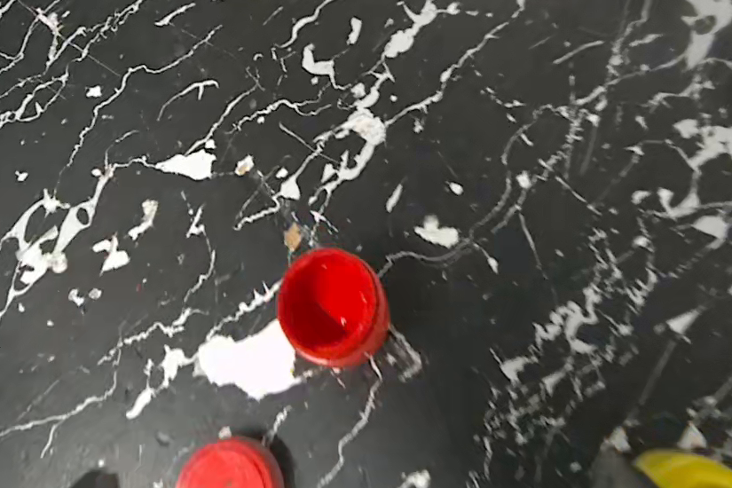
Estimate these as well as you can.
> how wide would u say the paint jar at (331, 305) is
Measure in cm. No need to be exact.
That'd be about 3 centimeters.
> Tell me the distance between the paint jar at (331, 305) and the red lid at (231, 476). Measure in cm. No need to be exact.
I get 6 centimeters.
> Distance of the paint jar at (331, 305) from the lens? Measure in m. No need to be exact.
That's 0.19 meters.
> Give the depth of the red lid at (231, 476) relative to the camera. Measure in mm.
Estimated at 184 millimeters.
